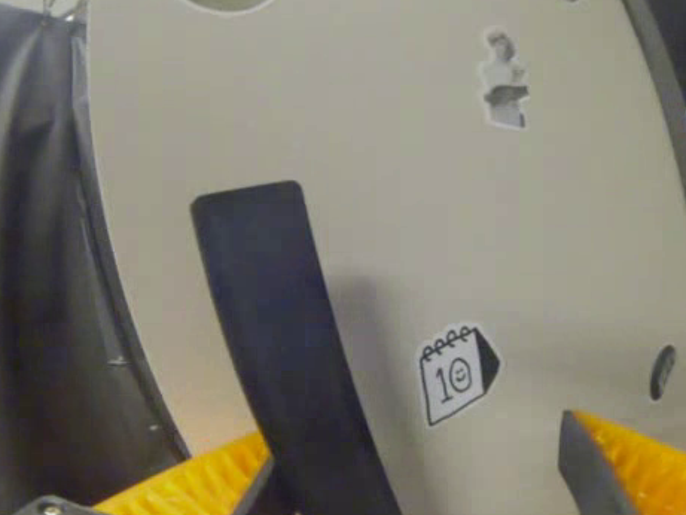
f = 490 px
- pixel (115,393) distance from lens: 97 cm
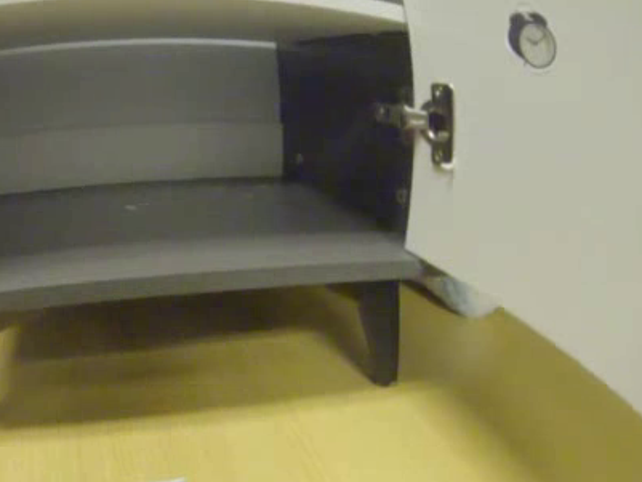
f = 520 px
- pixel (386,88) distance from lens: 39 cm
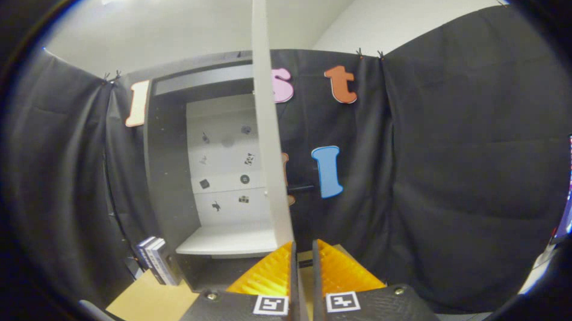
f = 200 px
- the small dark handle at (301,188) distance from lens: 96 cm
